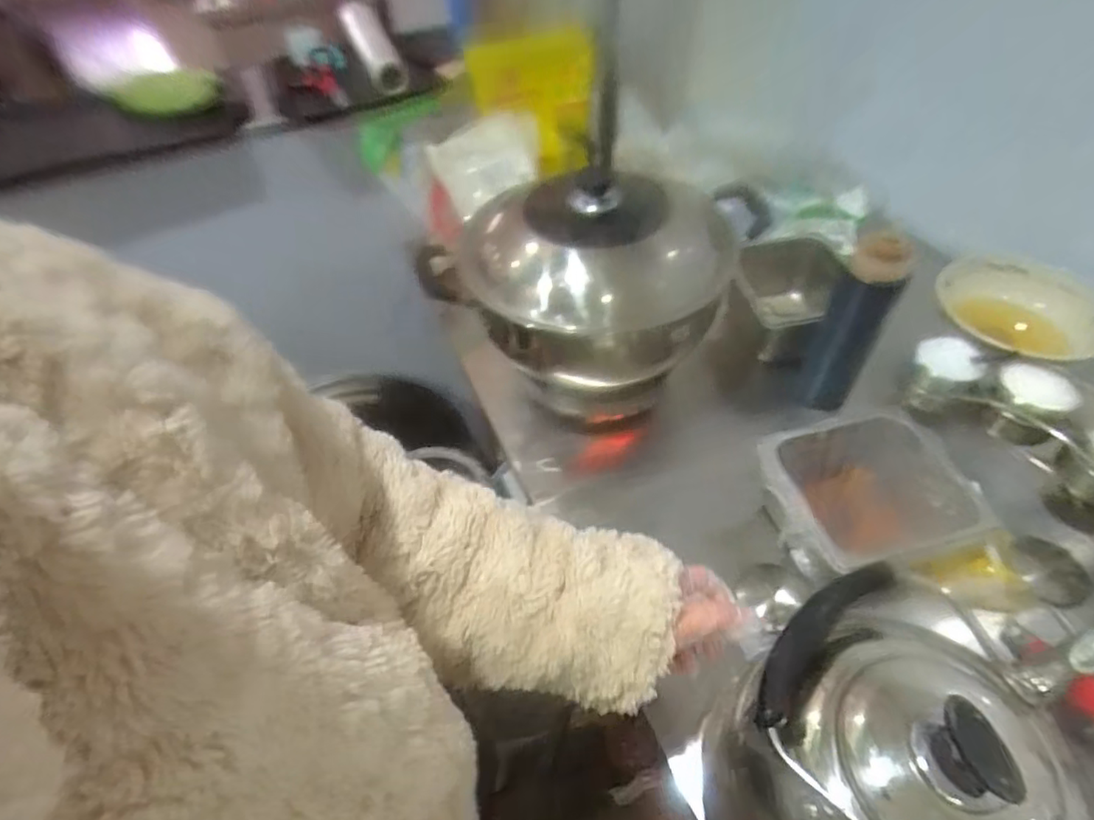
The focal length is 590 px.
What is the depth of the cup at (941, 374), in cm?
70.4
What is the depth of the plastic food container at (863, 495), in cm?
58.0
